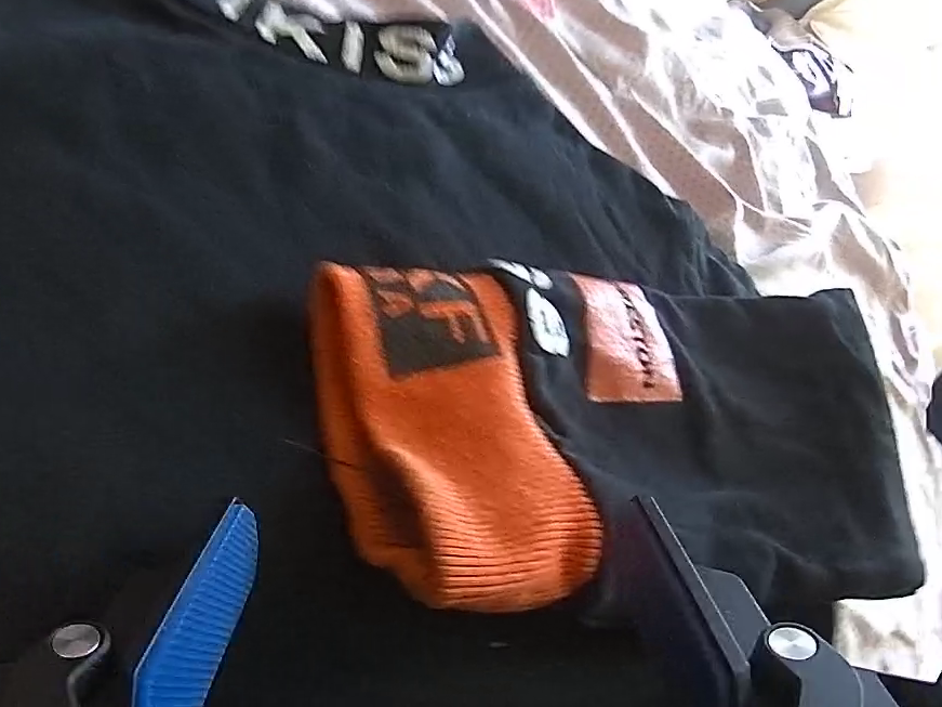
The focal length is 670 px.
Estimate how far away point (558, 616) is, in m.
0.157
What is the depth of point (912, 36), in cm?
127.7
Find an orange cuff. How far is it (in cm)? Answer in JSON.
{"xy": [454, 489], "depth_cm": 13.8}
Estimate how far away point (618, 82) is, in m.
0.328
